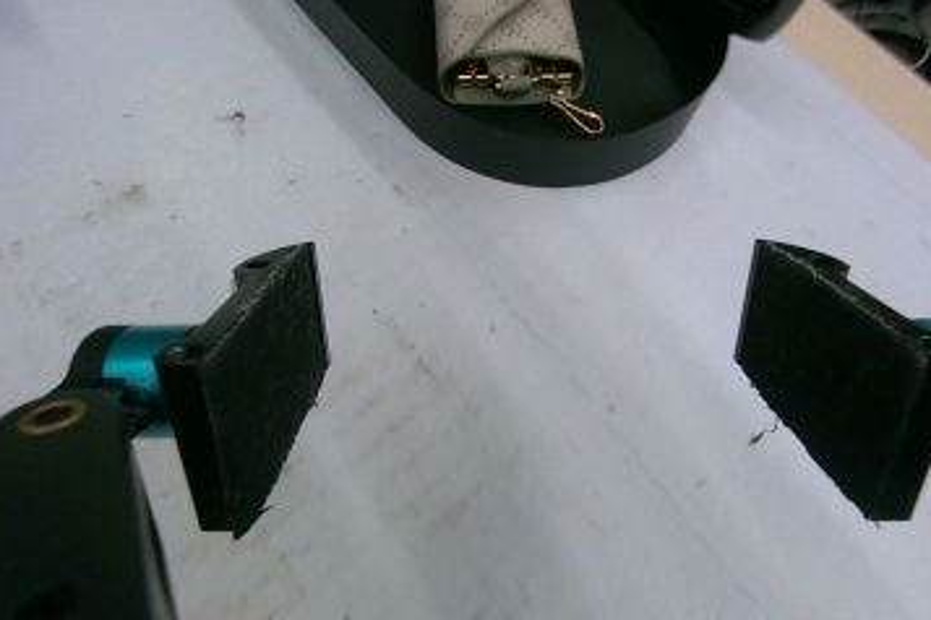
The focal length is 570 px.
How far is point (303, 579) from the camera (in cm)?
16.4
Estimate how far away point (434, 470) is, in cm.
18.1
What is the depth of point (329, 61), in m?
0.248
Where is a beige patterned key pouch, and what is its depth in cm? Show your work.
Location: (509, 40)
Opposite edges: (439, 65), (582, 65)
Size in pixels = 582 - 439 = 143 px
Physical size ≈ 5.9 cm
Distance from the camera = focal length * physical size / size in pixels = 570 * 5.9 / 143 = 23.5 cm
